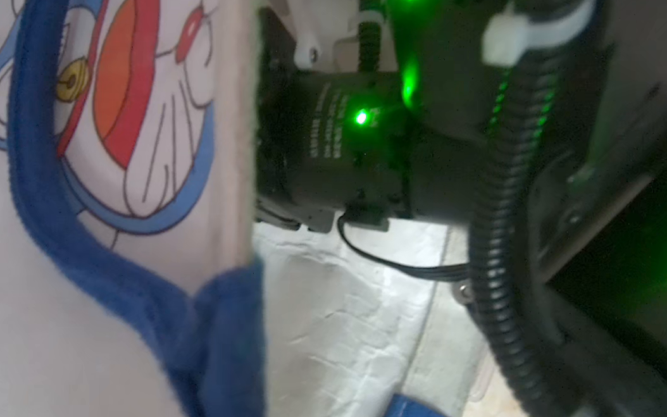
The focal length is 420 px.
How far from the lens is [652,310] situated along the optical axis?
10.8 cm

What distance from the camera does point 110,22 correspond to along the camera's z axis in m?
0.16

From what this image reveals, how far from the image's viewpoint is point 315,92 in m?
0.14

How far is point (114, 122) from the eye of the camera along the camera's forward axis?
14.6 centimetres

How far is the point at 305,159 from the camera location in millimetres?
143

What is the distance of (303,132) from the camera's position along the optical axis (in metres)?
0.14

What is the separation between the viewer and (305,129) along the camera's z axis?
0.14 m

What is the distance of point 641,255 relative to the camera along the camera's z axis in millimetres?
118

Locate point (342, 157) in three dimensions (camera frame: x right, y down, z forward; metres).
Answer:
(0.002, -0.015, 0.140)

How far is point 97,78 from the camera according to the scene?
154 mm
